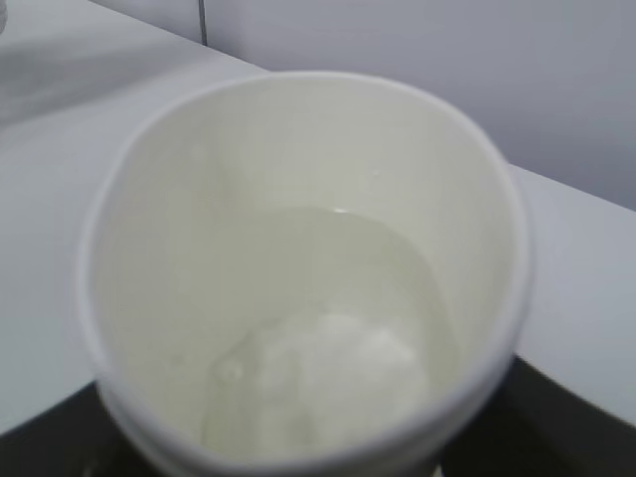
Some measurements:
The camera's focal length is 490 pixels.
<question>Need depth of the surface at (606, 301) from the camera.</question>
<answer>18.8 centimetres.</answer>
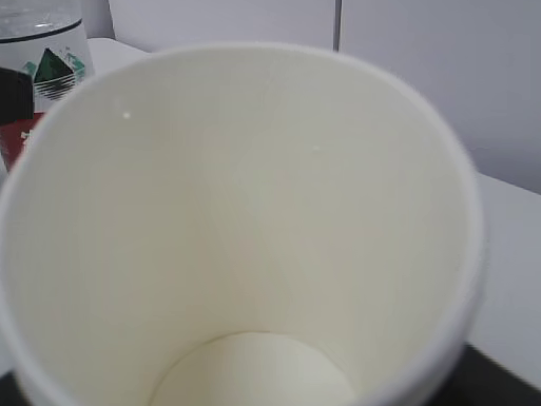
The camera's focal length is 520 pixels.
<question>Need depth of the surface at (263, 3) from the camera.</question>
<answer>48.3 centimetres.</answer>
